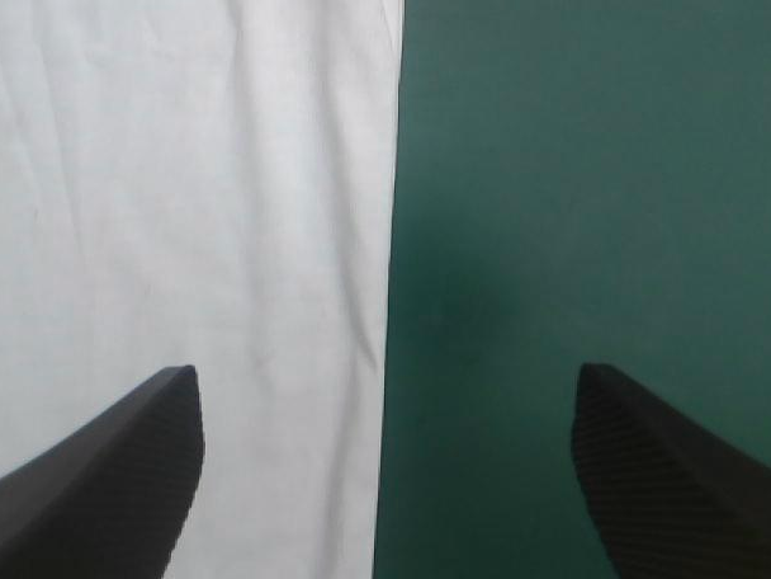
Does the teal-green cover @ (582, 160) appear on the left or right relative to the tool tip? right
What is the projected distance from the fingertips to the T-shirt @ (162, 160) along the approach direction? 145 millimetres
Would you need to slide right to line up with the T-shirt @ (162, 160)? nope
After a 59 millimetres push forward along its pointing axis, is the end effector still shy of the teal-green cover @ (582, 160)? yep
